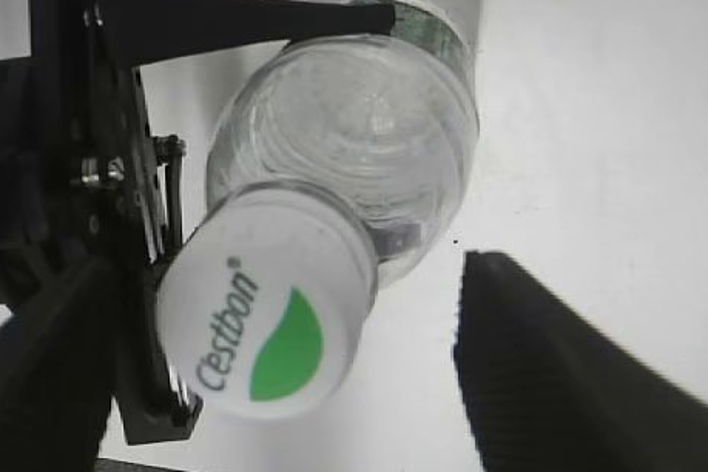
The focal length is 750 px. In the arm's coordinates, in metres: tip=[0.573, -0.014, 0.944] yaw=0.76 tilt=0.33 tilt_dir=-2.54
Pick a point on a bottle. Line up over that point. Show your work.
Bottle: pixel (338, 168)
Where the gripper would land: (287, 311)
Offset right in the image ≈ -0.002 m
Offset up in the image ≈ 0.008 m
Image right, in the arm's axes = (cos(yaw), sin(yaw)) = (cos(0.76), sin(0.76)) = (0.725, 0.689)
Image up, in the arm's axes = (-sin(yaw), cos(yaw)) = (-0.689, 0.725)
Move = offset right × image right + offset up × image up = -0.002 × (0.725, 0.689) + 0.008 × (-0.689, 0.725) = (-0.007, 0.004) m
Goal = tip + move = (0.573, -0.014) + (-0.007, 0.004) = (0.566, -0.010) m
Length of the move = √((-0.007)² + 0.004²) = 0.008 m
Lined up before the move (within 0.02 m)? 0.008 < 0.02, so yes
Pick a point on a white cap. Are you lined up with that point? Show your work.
White cap: pixel (266, 296)
Where the gripper would land: (287, 311)
Offset right in the image ≈ -0.002 m
Offset up in the image ≈ 0.007 m
Image right, in the arm's axes = (cos(yaw), sin(yaw)) = (cos(0.76), sin(0.76)) = (0.725, 0.689)
Image up, in the arm's axes = (-sin(yaw), cos(yaw)) = (-0.689, 0.725)
Move = offset right × image right + offset up × image up = -0.002 × (0.725, 0.689) + 0.007 × (-0.689, 0.725) = (-0.006, 0.004) m
Goal = tip + move = (0.573, -0.014) + (-0.006, 0.004) = (0.567, -0.010) m
Length of the move = √((-0.006)² + 0.004²) = 0.007 m
Lined up (within 0.02 m)? 0.007 < 0.02, so yes
